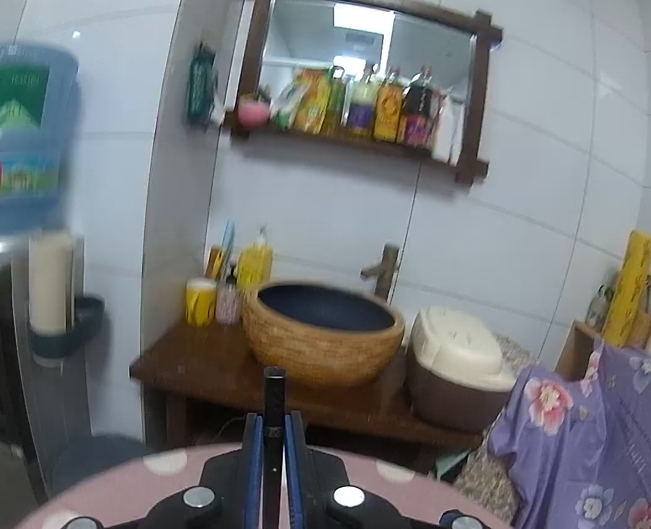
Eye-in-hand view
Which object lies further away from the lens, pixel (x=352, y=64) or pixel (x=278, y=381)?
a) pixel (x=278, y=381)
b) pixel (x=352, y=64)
b
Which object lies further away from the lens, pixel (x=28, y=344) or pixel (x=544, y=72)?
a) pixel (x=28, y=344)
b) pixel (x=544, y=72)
b
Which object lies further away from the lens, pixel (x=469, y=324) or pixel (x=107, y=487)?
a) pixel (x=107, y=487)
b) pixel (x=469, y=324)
b
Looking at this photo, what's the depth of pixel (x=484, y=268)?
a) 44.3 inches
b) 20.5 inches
a
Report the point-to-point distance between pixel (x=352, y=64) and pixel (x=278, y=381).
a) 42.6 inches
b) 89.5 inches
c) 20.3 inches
a
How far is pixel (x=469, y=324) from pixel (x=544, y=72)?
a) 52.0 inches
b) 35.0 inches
b
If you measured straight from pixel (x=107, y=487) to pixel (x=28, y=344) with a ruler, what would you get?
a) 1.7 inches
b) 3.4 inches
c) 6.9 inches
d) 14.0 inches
d
